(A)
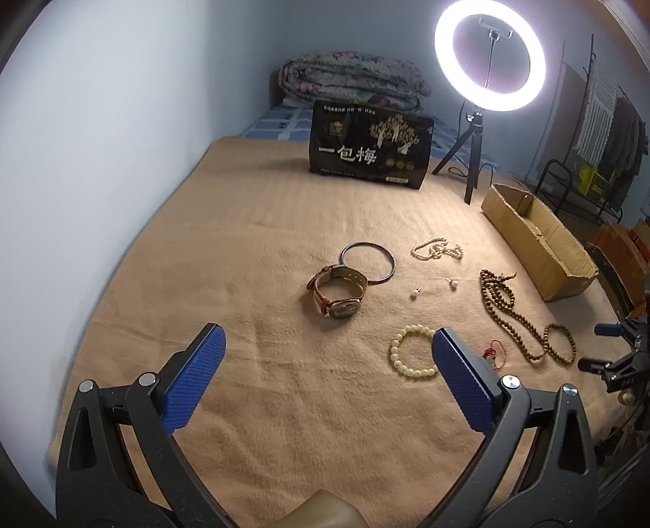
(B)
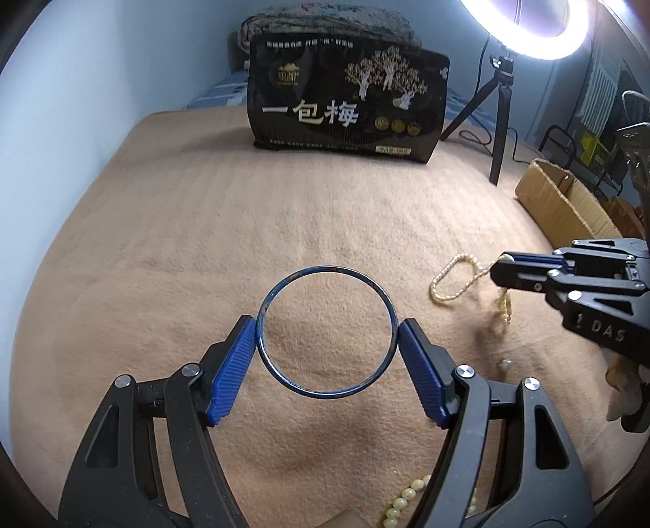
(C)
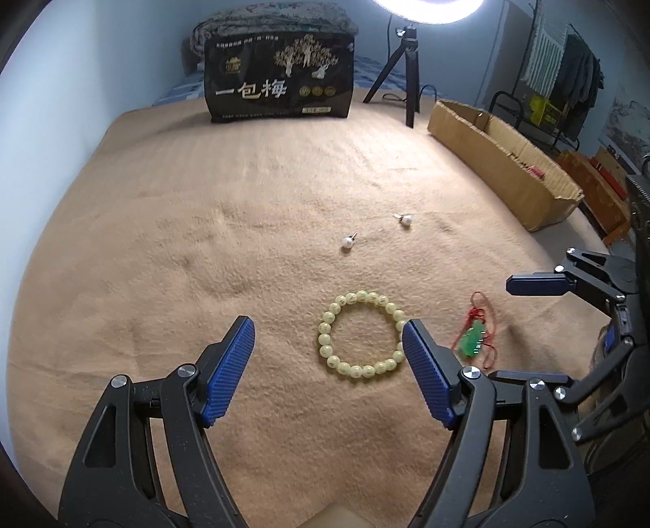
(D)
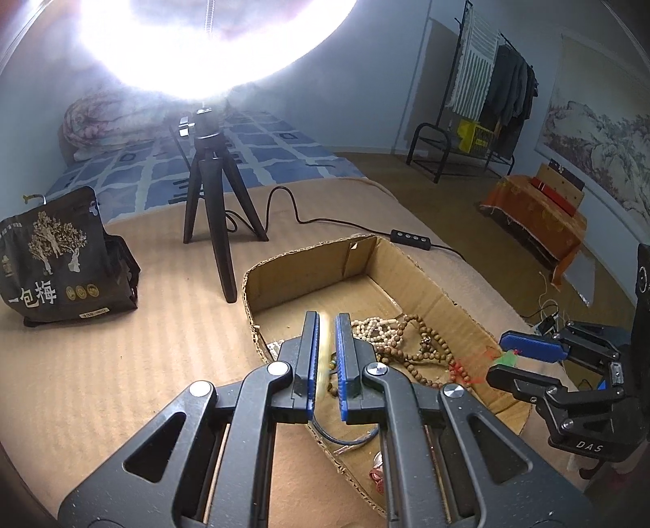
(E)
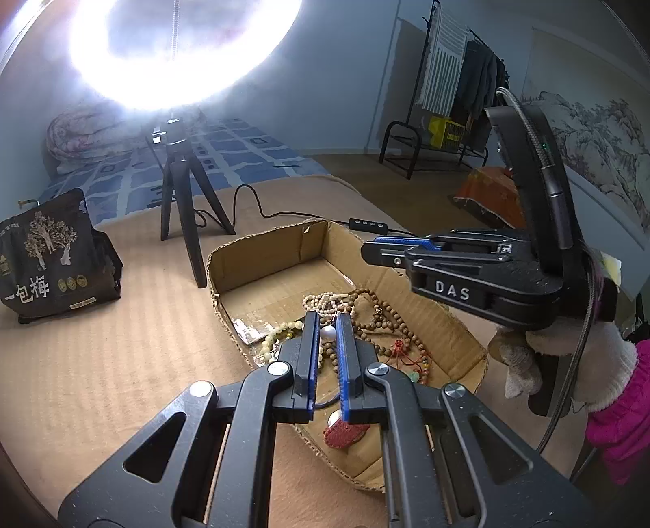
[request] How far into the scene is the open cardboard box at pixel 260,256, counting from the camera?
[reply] I'd estimate 285 mm.
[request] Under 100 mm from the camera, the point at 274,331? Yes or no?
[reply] No.
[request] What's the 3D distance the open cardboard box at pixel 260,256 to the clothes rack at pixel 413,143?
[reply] It comes to 1753 mm.
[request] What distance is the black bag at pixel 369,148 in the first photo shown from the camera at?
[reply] Looks like 443 mm.
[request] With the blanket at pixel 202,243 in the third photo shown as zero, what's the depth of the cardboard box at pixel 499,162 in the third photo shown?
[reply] 63 mm farther.
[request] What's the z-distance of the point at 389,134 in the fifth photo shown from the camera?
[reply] I'd say 1711 mm.
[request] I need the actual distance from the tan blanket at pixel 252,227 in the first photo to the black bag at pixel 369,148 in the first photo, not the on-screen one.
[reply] The distance is about 271 mm.
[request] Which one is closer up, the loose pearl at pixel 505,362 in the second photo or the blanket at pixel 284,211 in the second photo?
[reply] The loose pearl is nearer.
